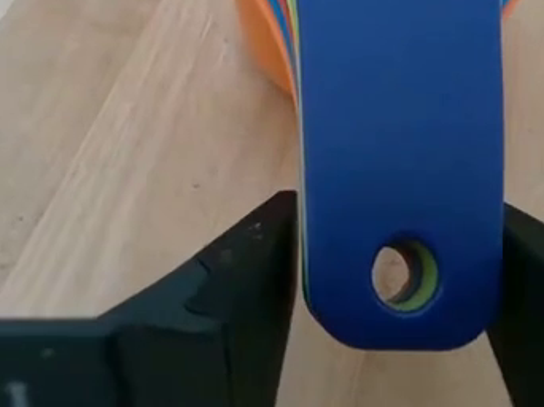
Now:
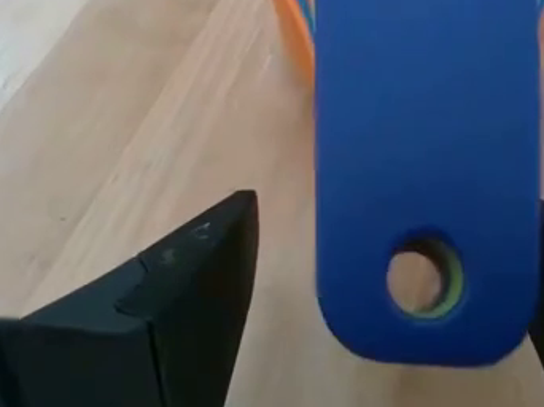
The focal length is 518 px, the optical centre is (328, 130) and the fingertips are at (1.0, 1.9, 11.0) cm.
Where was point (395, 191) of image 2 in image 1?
[383, 200]
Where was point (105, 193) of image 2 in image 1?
[65, 189]
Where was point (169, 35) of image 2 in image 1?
[118, 23]
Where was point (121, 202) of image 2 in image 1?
[83, 198]
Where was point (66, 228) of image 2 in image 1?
[25, 227]
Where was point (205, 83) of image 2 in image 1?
[161, 74]
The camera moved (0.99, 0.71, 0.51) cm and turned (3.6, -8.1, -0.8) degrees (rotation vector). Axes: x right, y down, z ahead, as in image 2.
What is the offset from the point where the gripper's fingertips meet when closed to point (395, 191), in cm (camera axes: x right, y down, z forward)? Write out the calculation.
Match in image 1: (383, 200)
Lens distortion: small
Without the rotation = (383, 200) rotated by (-3.6, 8.1, 0.8) degrees = (458, 237)
Parallax in x = 458 − 395 = 63 px
Pixels from centre = 458 − 328 = 130 px
Depth = (focal length × move right − pixels from centre × move ahead) / parallax = (518 × 0.99 − 130 × 0.51) / 63 = (512.82 − 66.3) / 63 = 446.52 / 63 = 7.1 cm
Right of the camera = (x − centre x) × depth / focal length = (395 − 328) × 7.1 / 518 = 0.9 cm
Down from the camera = (y − centre y) × depth / focal length = (191 − 130) × 7.1 / 518 = 0.8 cm
Offset = (right, down, depth) − fingertips = (0.9, 0.8, 7.1) − (1.0, 1.9, 11.0) = (-0.1, -1.1, -3.9) cm
Would closing now pinch that exact spot? no
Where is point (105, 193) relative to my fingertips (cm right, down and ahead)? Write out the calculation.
Match in image 1: (65, 189)
Lens distortion: small
Without the rotation = (65, 189) rotated by (-3.6, 8.1, 0.8) degrees = (149, 215)
Parallax in x = 149 − 105 = 44 px
Pixels from centre = 149 − 328 = -179 px
Depth = (focal length × move right − pixels from centre × move ahead) / parallax = (518 × 0.99 − (-179) × 0.51) / 44 = (512.82 − (-91.29)) / 44 = 604.11 / 44 = 13.7 cm
Right of the camera = (x − centre x) × depth / focal length = (105 − 328) × 13.7 / 518 = -5.9 cm
Down from the camera = (y − centre y) × depth / focal length = (193 − 130) × 13.7 / 518 = 1.7 cm
Offset = (right, down, depth) − fingertips = (-5.9, 1.7, 13.7) − (1.0, 1.9, 11.0) = (-6.9, -0.2, 2.7) cm
Would closing now pinch that exact spot? no
